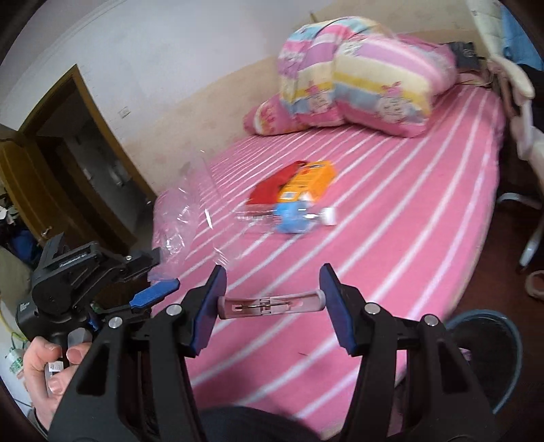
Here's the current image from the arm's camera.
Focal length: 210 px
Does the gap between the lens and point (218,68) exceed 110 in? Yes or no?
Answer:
No
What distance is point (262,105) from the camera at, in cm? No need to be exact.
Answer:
109
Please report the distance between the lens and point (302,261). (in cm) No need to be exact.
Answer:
34
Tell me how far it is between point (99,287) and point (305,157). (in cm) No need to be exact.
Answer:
65
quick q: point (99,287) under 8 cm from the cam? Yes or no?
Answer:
No
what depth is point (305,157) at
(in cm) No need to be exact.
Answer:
66
